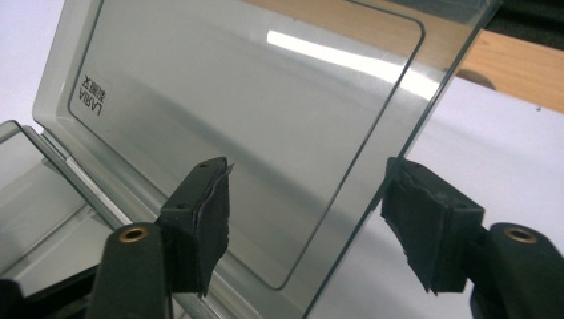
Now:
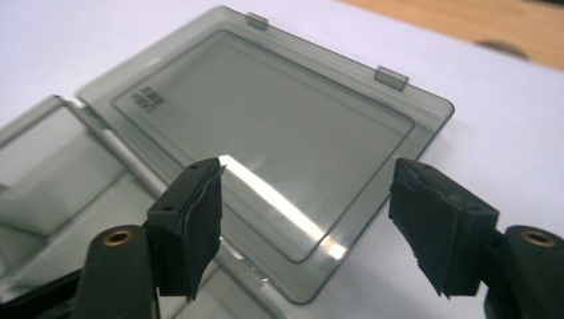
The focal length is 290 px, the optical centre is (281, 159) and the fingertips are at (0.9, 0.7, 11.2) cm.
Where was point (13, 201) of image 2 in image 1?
out of view
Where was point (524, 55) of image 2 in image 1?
[491, 84]
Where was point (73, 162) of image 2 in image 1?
[29, 195]
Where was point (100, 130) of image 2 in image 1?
[63, 159]
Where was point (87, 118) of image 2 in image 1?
[45, 147]
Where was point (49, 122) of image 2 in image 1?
[4, 150]
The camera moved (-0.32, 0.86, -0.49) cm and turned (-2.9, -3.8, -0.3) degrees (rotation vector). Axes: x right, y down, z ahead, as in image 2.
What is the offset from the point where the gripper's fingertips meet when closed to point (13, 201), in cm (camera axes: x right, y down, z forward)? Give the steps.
Same point in image 1: out of view, so can't triangulate
Depth by eye: about 15.0 cm
Right of the camera = (x - centre x) * depth / focal length = (13 - 281) * 15.0 / 290 = -13.9 cm
Down from the camera = (y - centre y) * depth / focal length = (201 - 159) * 15.0 / 290 = 2.2 cm
From the fingertips = (right, down, depth) - fingertips = (-13.9, 2.2, 15.0) - (0.9, 0.7, 11.2) = (-14.8, 1.5, 3.8) cm
Between the fingers? no
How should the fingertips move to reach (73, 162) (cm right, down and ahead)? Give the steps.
Same point in image 1: (29, 195)
Lens distortion: small
With the camera's turn undone = (29, 195) rotated by (2.9, 3.8, 0.3) degrees = (62, 177)
Parallax in y = 177 - 162 = 15 px
Pixels from centre = 177 - 159 = 18 px
Depth = (focal length * move down - pixels from centre * move ahead) / parallax = (290 * 0.86 - 18 * (-0.49)) / 15 = (249.4 - (-8.82)) / 15 = 258.22 / 15 = 17.2 cm
Right of the camera = (x - centre x) * depth / focal length = (73 - 281) * 17.2 / 290 = -12.3 cm
Down from the camera = (y - centre y) * depth / focal length = (162 - 159) * 17.2 / 290 = 0.2 cm
From the fingertips = (right, down, depth) - fingertips = (-12.3, 0.2, 17.2) - (0.9, 0.7, 11.2) = (-13.2, -0.5, 6.0) cm
Between the fingers? no
